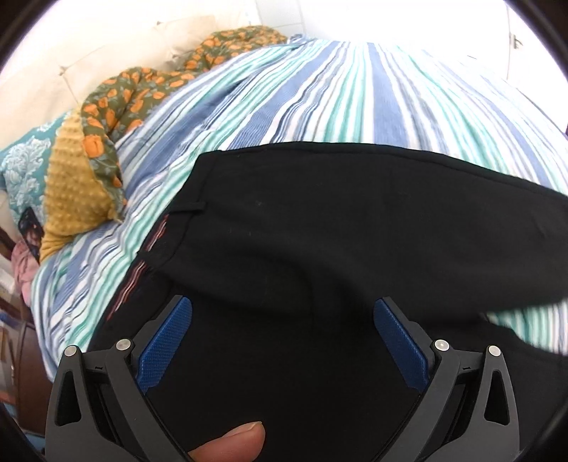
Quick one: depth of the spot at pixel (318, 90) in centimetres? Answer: 36.1 cm
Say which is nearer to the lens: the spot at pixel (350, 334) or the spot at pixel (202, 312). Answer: The spot at pixel (350, 334)
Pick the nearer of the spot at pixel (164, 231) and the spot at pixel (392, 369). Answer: The spot at pixel (392, 369)
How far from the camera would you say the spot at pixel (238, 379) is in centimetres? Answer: 11.8 cm
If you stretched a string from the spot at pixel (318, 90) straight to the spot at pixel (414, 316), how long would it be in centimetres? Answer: 41.7 cm
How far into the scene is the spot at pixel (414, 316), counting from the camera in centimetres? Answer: 11.3 cm
